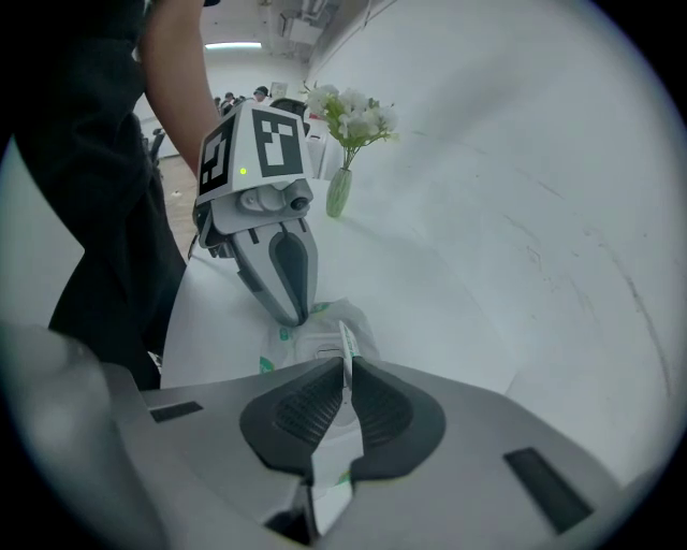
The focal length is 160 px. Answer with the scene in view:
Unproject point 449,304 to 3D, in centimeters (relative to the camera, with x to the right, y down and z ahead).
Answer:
(24.2, 6.7, 33.8)

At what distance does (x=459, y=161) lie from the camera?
1.187ft

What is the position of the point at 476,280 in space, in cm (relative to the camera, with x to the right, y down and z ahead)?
(35.3, 1.4, 37.0)

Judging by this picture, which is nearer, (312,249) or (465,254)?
(312,249)

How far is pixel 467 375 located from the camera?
22.7 centimetres

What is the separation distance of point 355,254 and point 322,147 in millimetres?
1769

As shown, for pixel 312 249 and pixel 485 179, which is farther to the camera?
pixel 485 179

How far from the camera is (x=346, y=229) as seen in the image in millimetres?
446

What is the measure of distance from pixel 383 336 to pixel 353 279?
123 mm

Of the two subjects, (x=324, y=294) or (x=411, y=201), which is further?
(x=411, y=201)

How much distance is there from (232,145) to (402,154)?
72.1 centimetres

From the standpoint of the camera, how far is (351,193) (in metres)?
0.673

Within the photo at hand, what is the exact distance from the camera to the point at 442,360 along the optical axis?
9.42 inches

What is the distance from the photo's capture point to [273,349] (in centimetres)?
14.7

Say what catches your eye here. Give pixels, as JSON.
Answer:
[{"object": "thin lid", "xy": [346, 342]}]

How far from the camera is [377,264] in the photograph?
37.1cm

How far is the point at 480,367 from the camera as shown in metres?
0.241

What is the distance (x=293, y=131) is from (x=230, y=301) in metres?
0.234
